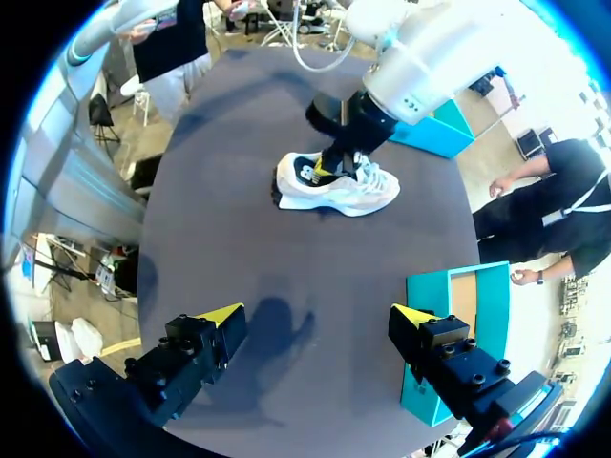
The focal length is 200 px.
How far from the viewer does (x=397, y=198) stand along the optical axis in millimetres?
495

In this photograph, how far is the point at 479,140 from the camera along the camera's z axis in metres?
2.07

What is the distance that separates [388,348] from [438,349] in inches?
16.44

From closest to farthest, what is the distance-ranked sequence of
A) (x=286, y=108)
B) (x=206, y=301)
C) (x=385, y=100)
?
(x=385, y=100), (x=206, y=301), (x=286, y=108)

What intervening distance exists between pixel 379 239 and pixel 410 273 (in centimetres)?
11.8

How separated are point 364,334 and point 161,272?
470mm

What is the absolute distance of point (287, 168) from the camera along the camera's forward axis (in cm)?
33.7

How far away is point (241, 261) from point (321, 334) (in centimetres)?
22.2

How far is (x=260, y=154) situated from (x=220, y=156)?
0.10 m

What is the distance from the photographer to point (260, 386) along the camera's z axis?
12.74 inches

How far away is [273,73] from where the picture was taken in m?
0.54

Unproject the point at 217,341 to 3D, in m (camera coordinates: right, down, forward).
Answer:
(-0.045, 0.047, 0.072)

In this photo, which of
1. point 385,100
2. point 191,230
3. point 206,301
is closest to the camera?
point 385,100

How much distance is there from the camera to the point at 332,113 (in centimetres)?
23.7

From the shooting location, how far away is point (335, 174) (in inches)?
14.03

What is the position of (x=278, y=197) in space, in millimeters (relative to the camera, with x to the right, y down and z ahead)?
(-90, -83, 433)

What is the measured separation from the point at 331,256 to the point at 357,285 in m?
0.09

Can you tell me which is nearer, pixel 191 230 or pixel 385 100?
pixel 385 100

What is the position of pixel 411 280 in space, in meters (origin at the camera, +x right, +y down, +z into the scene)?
(0.218, 0.107, 0.427)

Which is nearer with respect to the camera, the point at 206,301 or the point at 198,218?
the point at 206,301

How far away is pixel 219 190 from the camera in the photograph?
1.343 feet

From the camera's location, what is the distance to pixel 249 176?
43.2 centimetres

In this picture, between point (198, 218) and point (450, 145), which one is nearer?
point (198, 218)
